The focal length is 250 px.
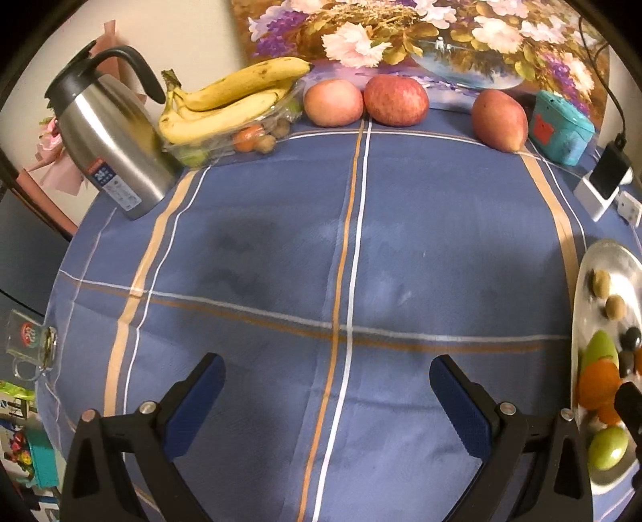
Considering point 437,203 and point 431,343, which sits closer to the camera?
point 431,343

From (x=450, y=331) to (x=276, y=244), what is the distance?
148 mm

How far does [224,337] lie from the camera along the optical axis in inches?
6.78

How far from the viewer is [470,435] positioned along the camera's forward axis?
2.50 inches

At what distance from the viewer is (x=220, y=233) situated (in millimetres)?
216

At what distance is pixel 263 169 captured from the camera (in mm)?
246

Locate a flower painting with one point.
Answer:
(401,36)

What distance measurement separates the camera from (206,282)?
0.644 feet

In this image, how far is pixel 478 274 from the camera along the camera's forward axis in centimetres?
15.5

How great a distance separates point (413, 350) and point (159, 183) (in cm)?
35.6

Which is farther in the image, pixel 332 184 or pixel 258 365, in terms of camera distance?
pixel 332 184

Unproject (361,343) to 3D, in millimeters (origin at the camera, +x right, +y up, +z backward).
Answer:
(24, -40, -154)

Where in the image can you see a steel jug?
(108,148)

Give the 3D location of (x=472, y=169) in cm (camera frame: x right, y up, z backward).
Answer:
(14.8, 11.3, -19.6)

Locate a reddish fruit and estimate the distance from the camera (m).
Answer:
[500, 120], 0.169 m

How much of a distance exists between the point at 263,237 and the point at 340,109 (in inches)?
6.98

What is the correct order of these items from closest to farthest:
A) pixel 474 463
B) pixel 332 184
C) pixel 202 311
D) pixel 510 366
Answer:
pixel 474 463 → pixel 510 366 → pixel 202 311 → pixel 332 184

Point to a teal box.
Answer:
[562, 126]

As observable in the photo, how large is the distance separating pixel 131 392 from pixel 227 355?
0.417ft

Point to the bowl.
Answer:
[605,261]

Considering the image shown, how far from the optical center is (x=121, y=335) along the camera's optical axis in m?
0.193

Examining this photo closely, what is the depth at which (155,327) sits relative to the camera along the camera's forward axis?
0.189 m
